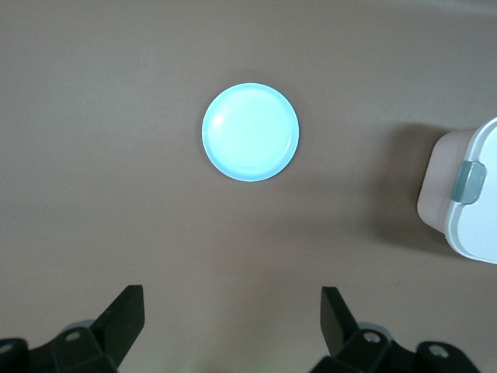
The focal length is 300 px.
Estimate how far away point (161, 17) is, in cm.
55.7
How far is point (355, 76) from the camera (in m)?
0.583
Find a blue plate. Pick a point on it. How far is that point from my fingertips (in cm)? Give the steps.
Where the fingertips would meet: pixel (232, 303), depth ≈ 16.4 cm
Blue plate: pixel (251, 122), depth ≈ 58.8 cm
Ahead = object depth - fingertip depth = 58.8 - 16.4 = 42.4 cm
Right of the fingertips ≈ 1.1 cm
Down from the fingertips ≈ -19.4 cm
Distance = √(ahead² + right² + down²) = √(42.4² + 1.1² + (-19.4)²) = 46.6 cm
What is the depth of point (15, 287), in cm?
63.4
